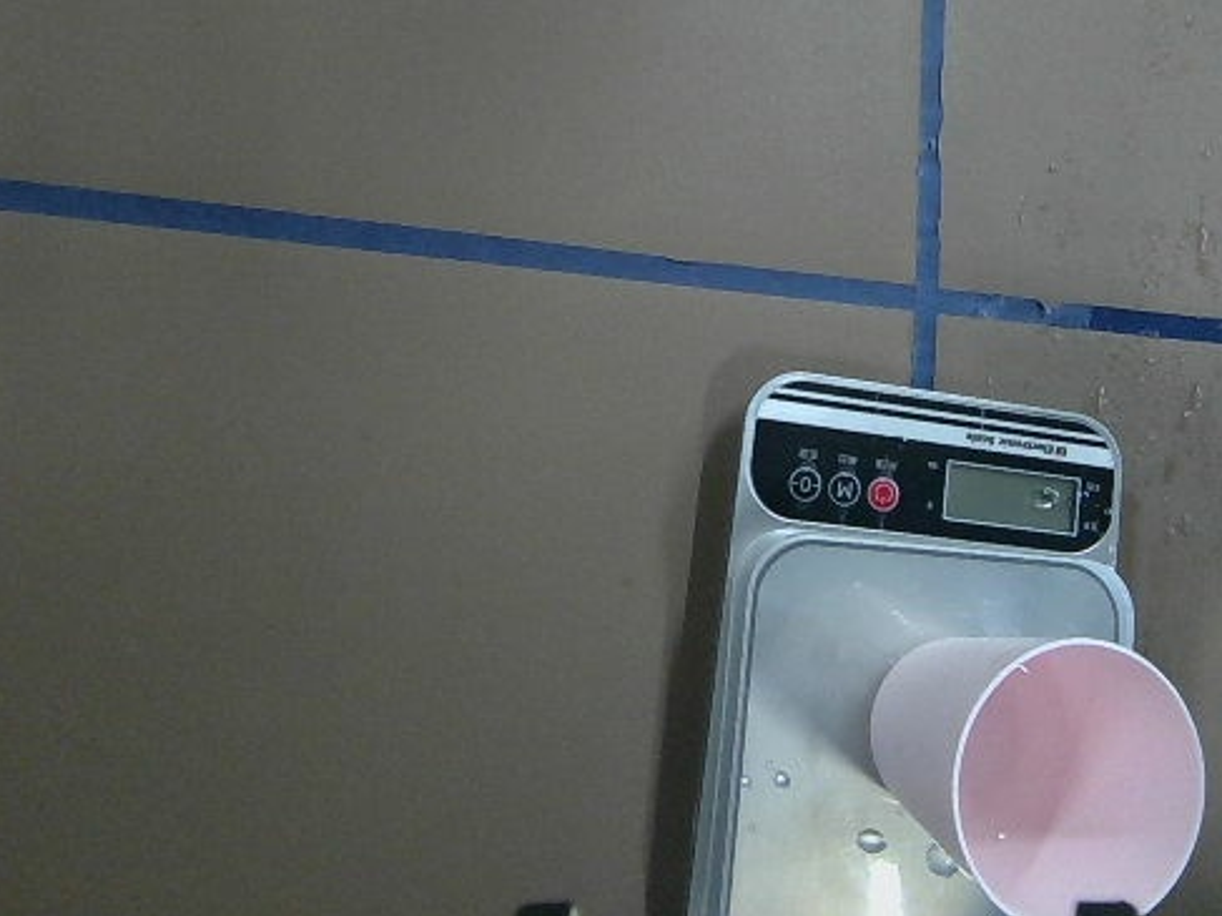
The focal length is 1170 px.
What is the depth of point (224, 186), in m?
0.382
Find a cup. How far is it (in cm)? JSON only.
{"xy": [1047, 756], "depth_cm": 37.1}
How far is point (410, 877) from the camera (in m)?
0.373
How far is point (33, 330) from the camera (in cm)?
36.2
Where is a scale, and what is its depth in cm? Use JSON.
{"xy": [907, 518], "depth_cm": 41.5}
